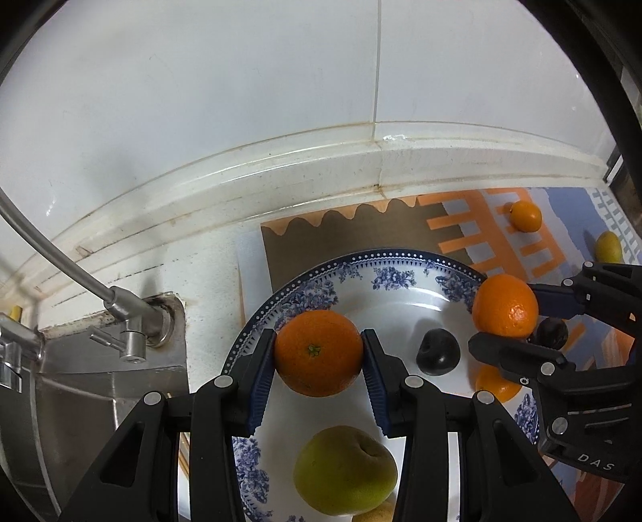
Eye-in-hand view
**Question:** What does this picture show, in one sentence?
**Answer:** It shows black robot grippers around a plate of fruit on a kitchen counter beside a metal sink.

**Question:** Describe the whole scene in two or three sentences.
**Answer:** A blue-and-white patterned plate holding several pieces of fruit sits on a colourful mat on a white counter, with more fruit lying on the mat. Black gripper fingers reach in from the bottom, and another black gripper arm comes in from the right. A metal sink and faucet are on the left, in front of a white tiled wall.

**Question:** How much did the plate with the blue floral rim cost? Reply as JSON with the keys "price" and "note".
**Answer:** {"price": null, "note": "The photo doesn't show what the plate cost, so I can't tell."}

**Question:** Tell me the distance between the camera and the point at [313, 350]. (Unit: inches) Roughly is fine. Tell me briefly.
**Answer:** 4 inches.

